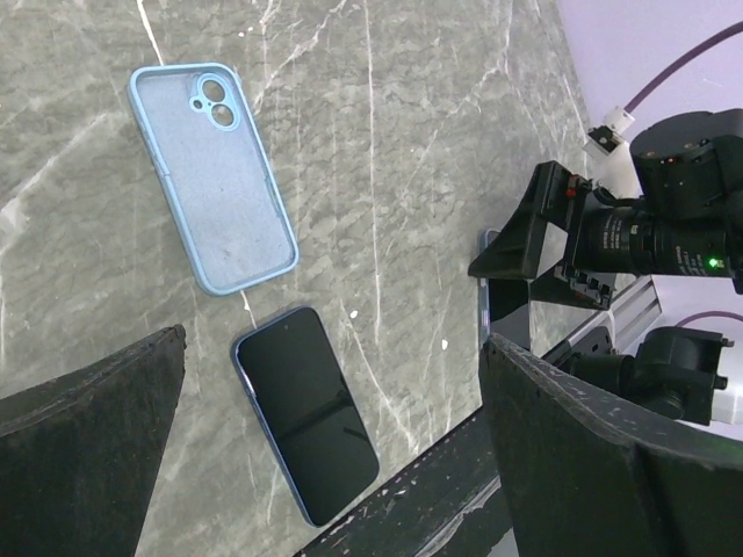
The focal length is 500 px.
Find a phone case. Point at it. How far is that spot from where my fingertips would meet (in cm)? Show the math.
Where the fingertips would meet: at (331, 340), depth ≈ 14.9 cm
Phone case: at (187, 98), depth ≈ 33.5 cm
Forward = object depth - fingertip depth = 33.5 - 14.9 = 18.6 cm
Right of the fingertips ≈ -10.4 cm
Down from the fingertips ≈ -14.1 cm
Straight-line distance = √(forward² + right² + down²) = √(18.6² + (-10.4)² + (-14.1)²) = 25.6 cm
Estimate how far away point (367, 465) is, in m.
0.38
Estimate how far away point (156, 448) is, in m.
0.13
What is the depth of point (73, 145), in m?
0.29
